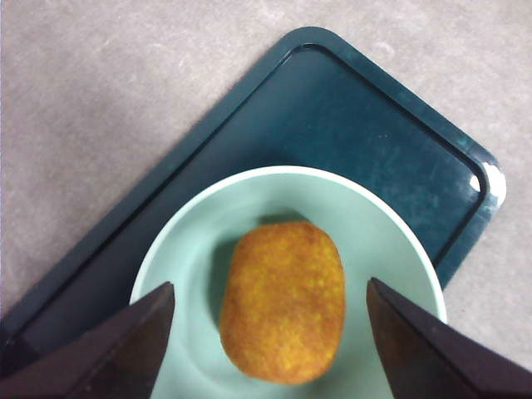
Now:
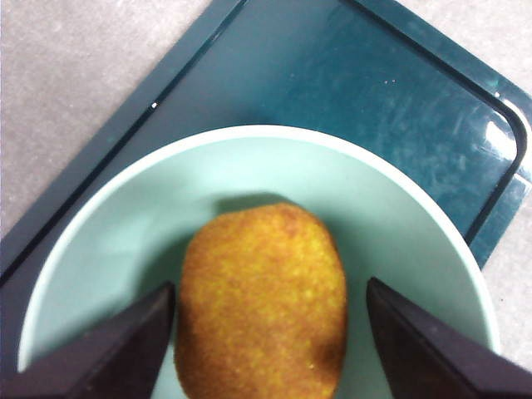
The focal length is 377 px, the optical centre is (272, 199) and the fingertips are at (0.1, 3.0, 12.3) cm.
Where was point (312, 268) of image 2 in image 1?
[324, 266]
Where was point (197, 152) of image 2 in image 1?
[248, 182]
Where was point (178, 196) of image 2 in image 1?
[230, 211]
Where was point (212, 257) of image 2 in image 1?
[256, 252]
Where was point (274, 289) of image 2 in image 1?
[298, 276]
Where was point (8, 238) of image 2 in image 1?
[89, 236]
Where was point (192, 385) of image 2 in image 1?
[235, 341]
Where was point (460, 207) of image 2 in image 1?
[432, 235]
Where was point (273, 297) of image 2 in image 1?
[297, 282]
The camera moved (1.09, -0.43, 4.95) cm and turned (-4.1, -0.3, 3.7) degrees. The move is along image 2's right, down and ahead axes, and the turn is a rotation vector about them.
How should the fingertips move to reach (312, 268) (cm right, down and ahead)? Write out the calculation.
Match in image 1: (324, 266)
Lens distortion: small
Without the rotation = (324, 266) rotated by (4.1, 0.3, -3.7) degrees = (329, 235)
Disparity in y = 235 - 268 = -33 px
Pixels from centre = 235 - 199 = 36 px
Depth = (focal length · move down - pixels from centre · move ahead) / disparity = (377 · (-0.43) - 36 · 4.95) / (-33) = (-162.11 - 178.2) / (-33) = -340.31 / (-33) = 10.3 cm
Right of the camera = (x - centre x) · depth / focal length = (312 - 272) · 10.3 / 377 = 1.1 cm
Down from the camera = (y - centre y) · depth / focal length = (268 - 199) · 10.3 / 377 = 1.9 cm
Offset = (right, down, depth) - fingertips = (1.1, 1.9, 10.3) - (0.1, 3.0, 12.3) = (1.0, -1.1, -2.0) cm
Between the fingers? maybe
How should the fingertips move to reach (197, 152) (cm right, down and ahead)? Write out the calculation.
Match in image 1: (248, 182)
Lens distortion: small
Without the rotation = (248, 182) rotated by (4.1, 0.3, -3.7) degrees = (248, 156)
Disparity in x = 248 - 197 = 51 px
Pixels from centre = 248 - 272 = -24 px
Depth = (focal length · move right - pixels from centre · move ahead) / disparity = (377 · 1.09 - (-24) · 4.95) / 51 = (410.93 - (-118.8)) / 51 = 529.73 / 51 = 10.4 cm
Right of the camera = (x - centre x) · depth / focal length = (197 - 272) · 10.4 / 377 = -2.1 cm
Down from the camera = (y - centre y) · depth / focal length = (152 - 199) · 10.4 / 377 = -1.3 cm
Offset = (right, down, depth) - fingertips = (-2.1, -1.3, 10.4) - (0.1, 3.0, 12.3) = (-2.2, -4.3, -1.9) cm
Between the fingers? no
